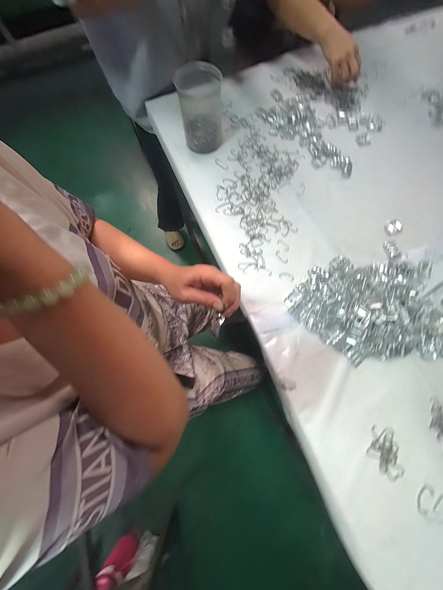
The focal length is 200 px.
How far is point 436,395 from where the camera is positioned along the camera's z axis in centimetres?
37.3

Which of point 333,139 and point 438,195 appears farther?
point 333,139

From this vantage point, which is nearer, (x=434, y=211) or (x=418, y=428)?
(x=418, y=428)

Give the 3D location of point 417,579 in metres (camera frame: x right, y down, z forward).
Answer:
(0.291, 0.422, 0.299)

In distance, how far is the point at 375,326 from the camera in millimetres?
382

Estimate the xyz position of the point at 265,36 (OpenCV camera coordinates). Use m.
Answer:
(0.139, -0.814, 0.633)

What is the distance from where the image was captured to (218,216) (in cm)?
49.4

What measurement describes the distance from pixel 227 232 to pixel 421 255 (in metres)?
0.44

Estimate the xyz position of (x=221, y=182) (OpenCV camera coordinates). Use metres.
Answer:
(0.000, -0.288, 0.516)

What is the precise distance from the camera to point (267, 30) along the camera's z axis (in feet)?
2.01

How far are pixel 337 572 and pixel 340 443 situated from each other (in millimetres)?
1326

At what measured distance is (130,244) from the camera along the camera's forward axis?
0.35 meters

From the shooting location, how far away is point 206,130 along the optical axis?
51.7cm

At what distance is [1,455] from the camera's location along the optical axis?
0.428ft

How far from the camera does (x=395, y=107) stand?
58.2 centimetres

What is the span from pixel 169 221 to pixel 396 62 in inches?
44.54

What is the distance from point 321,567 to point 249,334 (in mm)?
1198

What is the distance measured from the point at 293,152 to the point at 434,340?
54.0cm

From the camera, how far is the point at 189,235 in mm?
1265

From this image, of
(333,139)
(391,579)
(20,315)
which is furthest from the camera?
(333,139)

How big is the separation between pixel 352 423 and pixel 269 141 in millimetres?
690

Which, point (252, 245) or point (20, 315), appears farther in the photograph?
point (252, 245)

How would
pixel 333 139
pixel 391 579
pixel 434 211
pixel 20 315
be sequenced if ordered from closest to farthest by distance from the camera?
pixel 20 315 < pixel 391 579 < pixel 434 211 < pixel 333 139
